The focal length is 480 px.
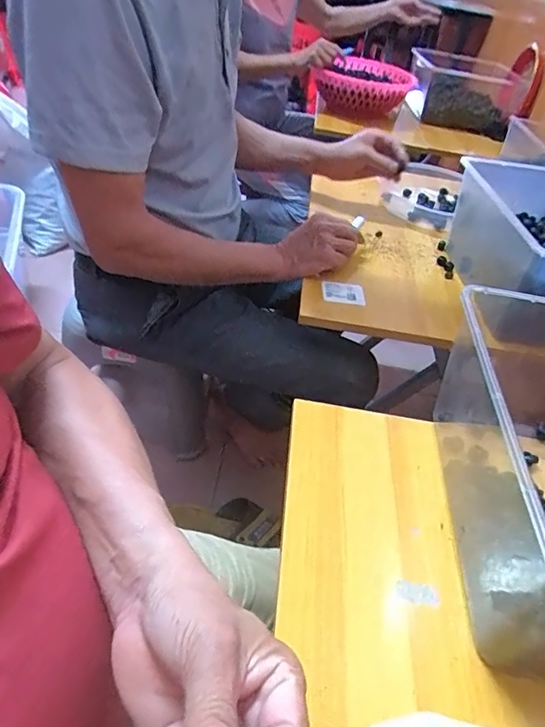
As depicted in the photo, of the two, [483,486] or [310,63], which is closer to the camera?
[483,486]

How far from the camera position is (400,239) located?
83.3 cm

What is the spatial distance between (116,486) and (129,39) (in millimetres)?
432

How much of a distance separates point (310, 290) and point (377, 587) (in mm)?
419

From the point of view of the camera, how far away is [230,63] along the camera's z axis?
658mm

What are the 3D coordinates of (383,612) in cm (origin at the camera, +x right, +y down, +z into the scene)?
(8.4, 18.8, 36.3)

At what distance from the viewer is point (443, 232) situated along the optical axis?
0.86 metres

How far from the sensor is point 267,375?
761mm

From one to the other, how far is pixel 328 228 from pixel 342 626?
0.50 metres

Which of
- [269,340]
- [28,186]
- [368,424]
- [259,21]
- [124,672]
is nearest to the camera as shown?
[124,672]

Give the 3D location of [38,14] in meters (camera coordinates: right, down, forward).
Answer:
(-0.220, -0.328, 0.454)

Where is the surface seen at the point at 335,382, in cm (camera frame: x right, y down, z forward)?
(9.7, 2.9, 74.1)

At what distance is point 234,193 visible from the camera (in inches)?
30.12

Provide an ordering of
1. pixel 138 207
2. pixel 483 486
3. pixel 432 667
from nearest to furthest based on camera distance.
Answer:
1. pixel 432 667
2. pixel 483 486
3. pixel 138 207

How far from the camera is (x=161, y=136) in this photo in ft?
1.91

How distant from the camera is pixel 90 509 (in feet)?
1.04

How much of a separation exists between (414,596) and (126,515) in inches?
9.12

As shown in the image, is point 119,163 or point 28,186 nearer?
point 119,163

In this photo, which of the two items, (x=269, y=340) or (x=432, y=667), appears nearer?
(x=432, y=667)

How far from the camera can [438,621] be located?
36.5 centimetres

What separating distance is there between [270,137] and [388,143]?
208 millimetres

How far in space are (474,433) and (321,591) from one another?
9.46 inches

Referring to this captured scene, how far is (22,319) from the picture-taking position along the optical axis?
328 mm
